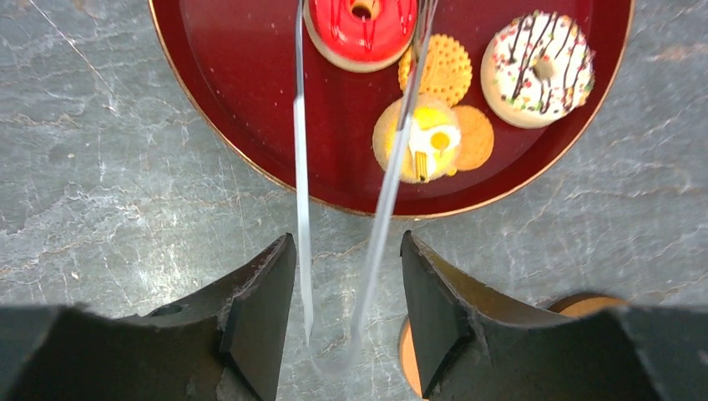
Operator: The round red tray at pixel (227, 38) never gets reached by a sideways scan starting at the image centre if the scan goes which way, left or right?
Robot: right
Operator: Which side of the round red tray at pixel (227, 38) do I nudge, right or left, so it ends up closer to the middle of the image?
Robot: left
